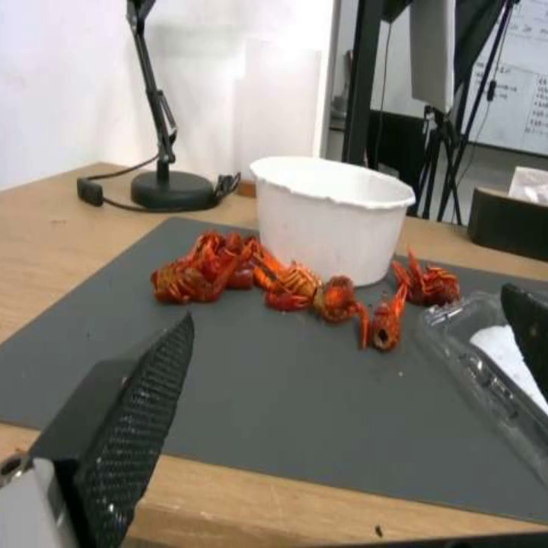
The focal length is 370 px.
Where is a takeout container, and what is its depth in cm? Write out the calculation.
Position in the image: (330, 215)
Edges: (257, 206), (398, 233)
Apparent span = √((398 − 257)² + (233 − 206)²) = 144 px
True span ≈ 18.2 cm
Depth = focal length × true span ÷ apparent span = 370 × 18.2 ÷ 144 = 46.8 cm
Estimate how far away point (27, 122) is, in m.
0.82
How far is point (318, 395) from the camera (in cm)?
30.4
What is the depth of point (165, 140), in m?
0.65
